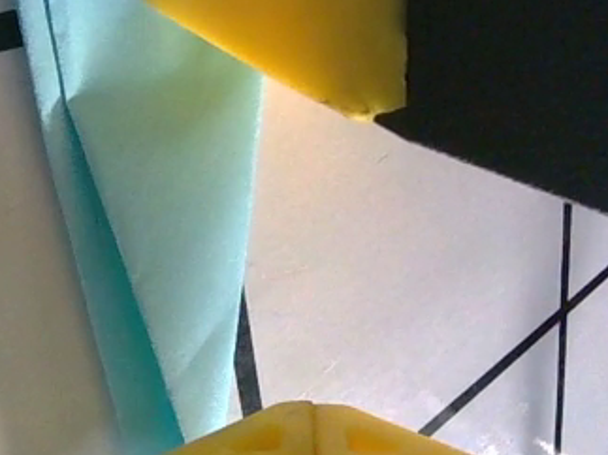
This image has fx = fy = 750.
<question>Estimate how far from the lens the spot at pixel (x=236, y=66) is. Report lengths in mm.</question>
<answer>99</answer>
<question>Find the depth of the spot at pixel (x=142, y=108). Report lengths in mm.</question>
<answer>91</answer>
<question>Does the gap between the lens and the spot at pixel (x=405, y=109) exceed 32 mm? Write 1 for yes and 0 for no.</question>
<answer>1</answer>
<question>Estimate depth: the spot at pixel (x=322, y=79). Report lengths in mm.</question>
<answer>65</answer>
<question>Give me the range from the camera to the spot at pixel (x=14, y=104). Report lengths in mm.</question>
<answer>80</answer>
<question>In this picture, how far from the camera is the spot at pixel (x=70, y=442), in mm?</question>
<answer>98</answer>
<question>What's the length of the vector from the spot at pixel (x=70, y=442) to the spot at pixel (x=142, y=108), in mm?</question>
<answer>44</answer>
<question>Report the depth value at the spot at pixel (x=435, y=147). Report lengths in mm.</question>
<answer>65</answer>
